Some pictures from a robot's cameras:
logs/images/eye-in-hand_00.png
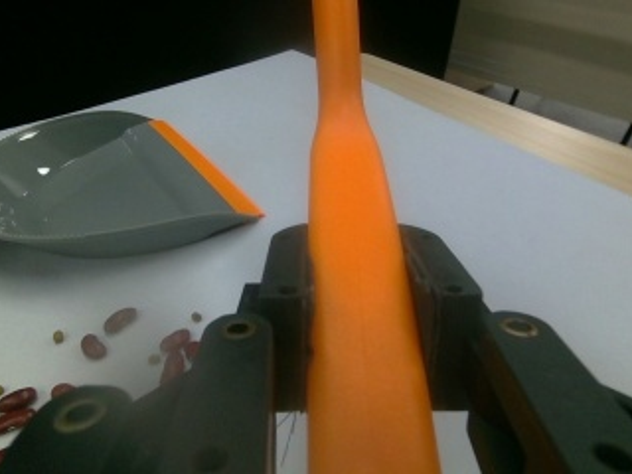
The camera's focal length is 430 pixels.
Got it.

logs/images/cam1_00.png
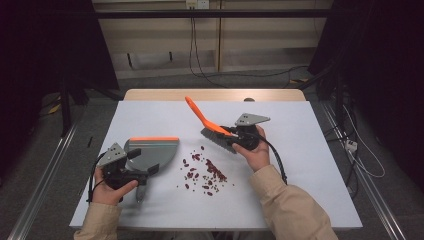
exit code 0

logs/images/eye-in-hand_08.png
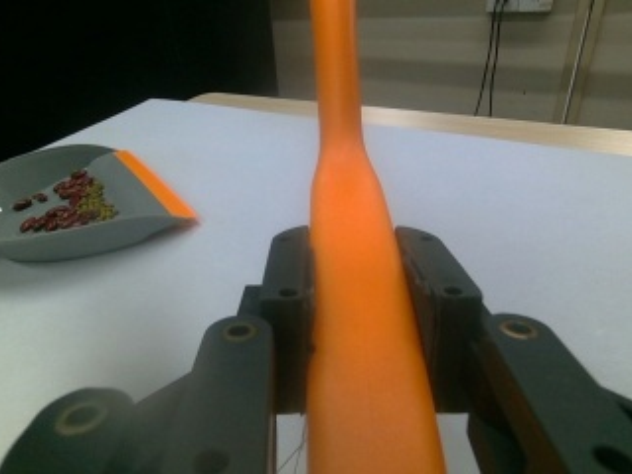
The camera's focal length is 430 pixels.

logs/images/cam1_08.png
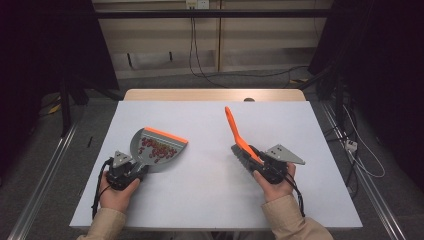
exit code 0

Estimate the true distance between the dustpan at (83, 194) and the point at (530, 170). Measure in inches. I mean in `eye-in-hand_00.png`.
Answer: 12.1 inches
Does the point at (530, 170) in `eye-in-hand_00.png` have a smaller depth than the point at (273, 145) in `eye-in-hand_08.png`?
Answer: Yes
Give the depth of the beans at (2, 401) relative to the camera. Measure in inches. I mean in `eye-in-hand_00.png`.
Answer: 6.9 inches
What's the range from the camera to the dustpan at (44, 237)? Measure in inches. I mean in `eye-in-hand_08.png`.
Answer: 10.7 inches
